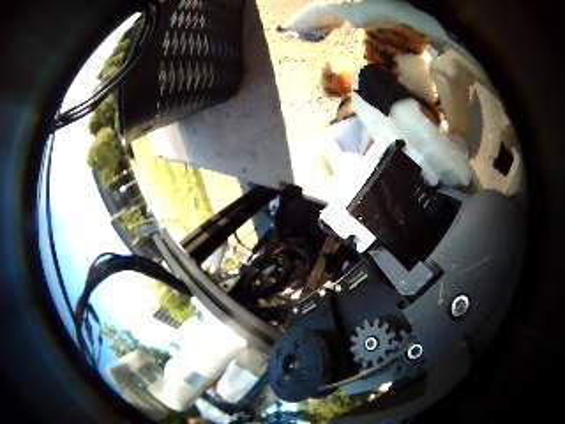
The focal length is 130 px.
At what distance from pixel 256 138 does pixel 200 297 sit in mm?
281

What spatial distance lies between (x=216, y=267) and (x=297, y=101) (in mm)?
368

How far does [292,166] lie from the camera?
0.582 feet

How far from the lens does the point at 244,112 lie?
0.160 metres

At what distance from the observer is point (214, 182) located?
4.367 ft

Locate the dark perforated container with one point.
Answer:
[186, 62]

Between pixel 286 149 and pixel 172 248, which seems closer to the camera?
pixel 286 149

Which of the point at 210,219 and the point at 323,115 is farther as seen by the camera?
the point at 210,219

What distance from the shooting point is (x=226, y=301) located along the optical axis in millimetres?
191

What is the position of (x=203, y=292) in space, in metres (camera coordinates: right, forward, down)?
(-0.140, 0.197, 0.152)

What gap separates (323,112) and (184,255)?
0.363 meters

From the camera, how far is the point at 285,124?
14.6 cm

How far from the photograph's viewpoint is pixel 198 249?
0.742 feet

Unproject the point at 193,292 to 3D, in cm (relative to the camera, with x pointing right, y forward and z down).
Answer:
(-16.2, 19.3, 15.5)

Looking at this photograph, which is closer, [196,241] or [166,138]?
[196,241]

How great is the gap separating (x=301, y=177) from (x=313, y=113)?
0.082m

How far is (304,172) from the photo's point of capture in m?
0.173

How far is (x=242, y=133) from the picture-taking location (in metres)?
0.184
